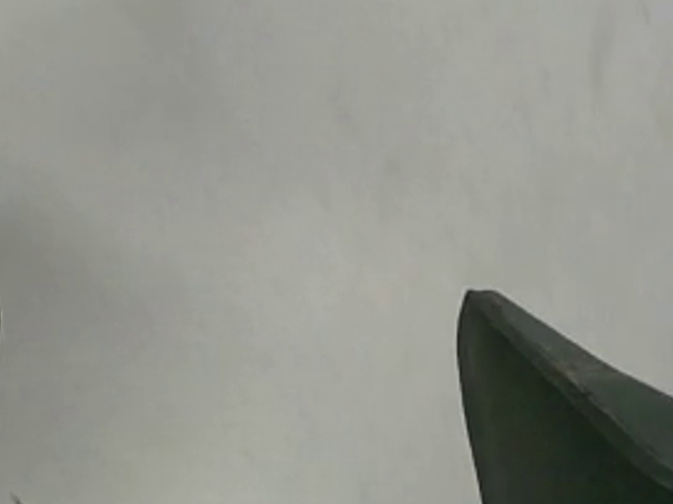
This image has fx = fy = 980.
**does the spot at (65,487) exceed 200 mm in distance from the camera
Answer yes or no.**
yes

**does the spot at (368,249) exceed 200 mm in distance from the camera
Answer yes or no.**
yes

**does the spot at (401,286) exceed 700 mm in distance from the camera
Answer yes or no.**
no

